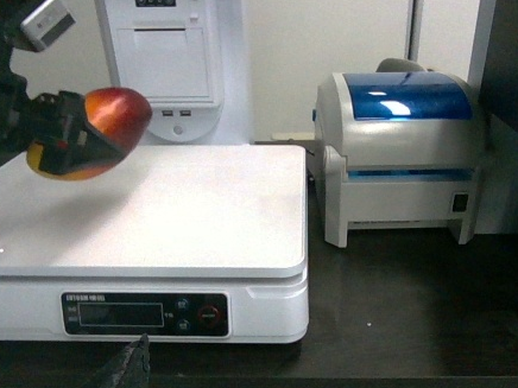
### how far forward must the claw go to be level with the mango at (120, 114)
A) 12.3 in
B) 8.1 in
C) 5.3 in
A)

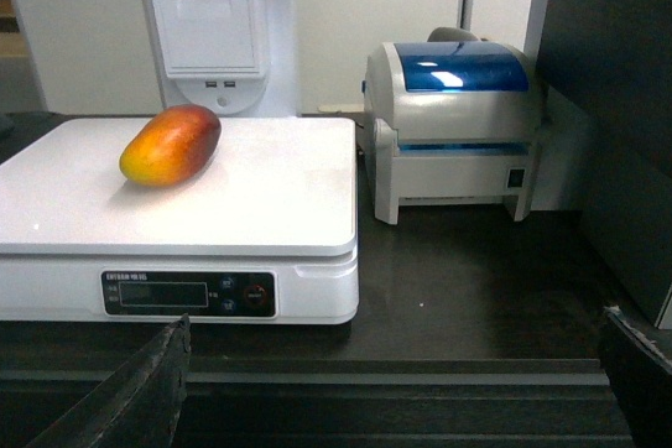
### how far forward must the claw go to be level with the dark red mango
A) 35.5 in
B) 12.5 in
C) 21.0 in
D) 59.8 in
B)

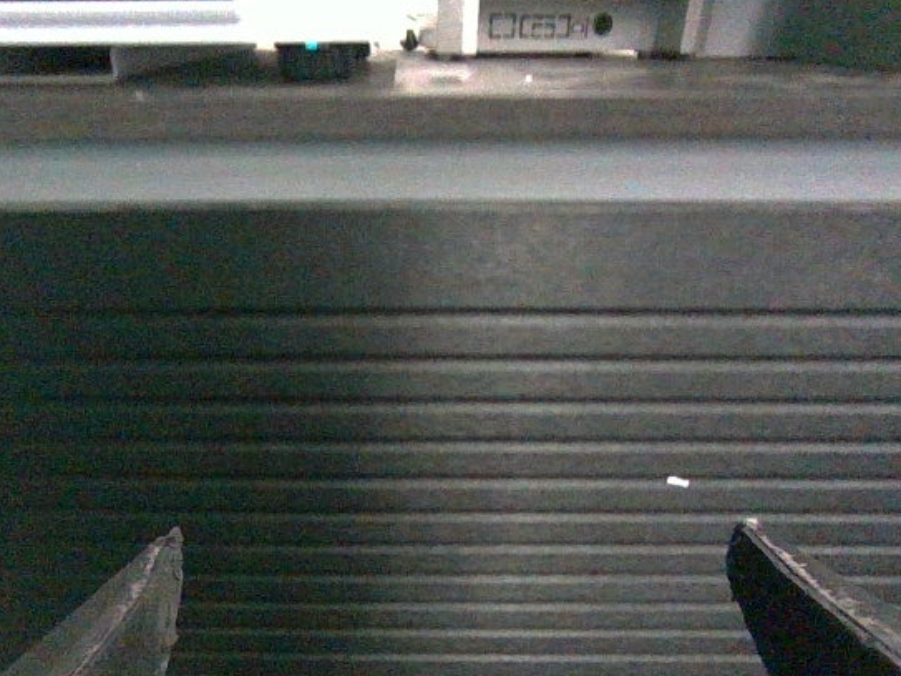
### how far forward must the claw go to be level with the scale at (60, 30)
A) 9.2 in
B) 4.4 in
C) 2.1 in
A)

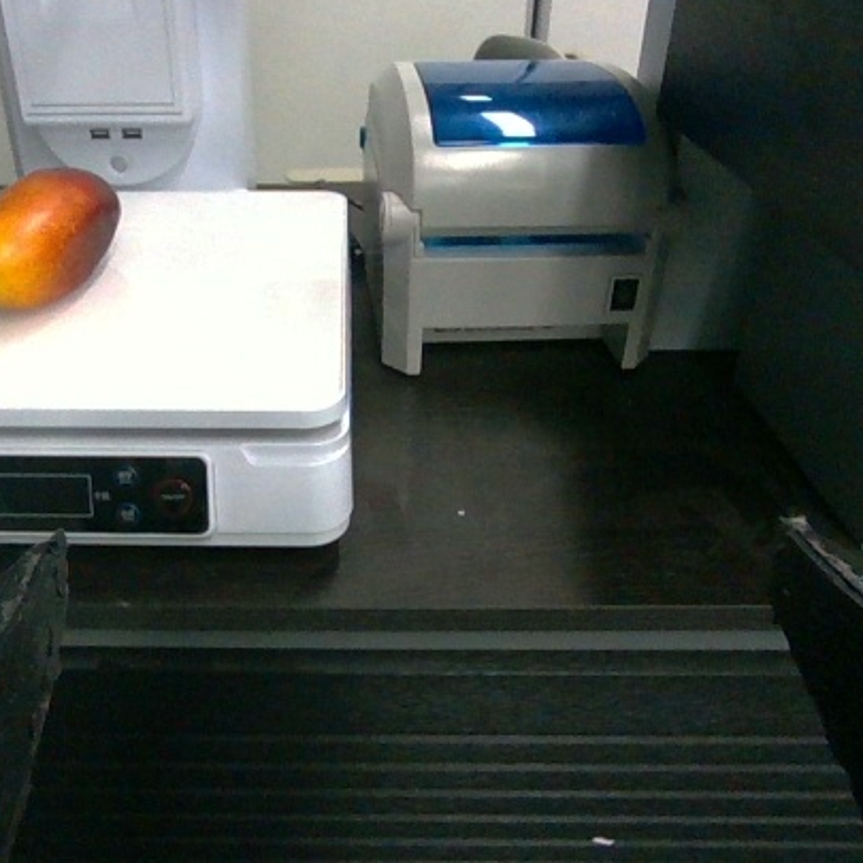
### how far forward must the claw go to be level with the checkout
A) 7.8 in
B) 3.6 in
A)

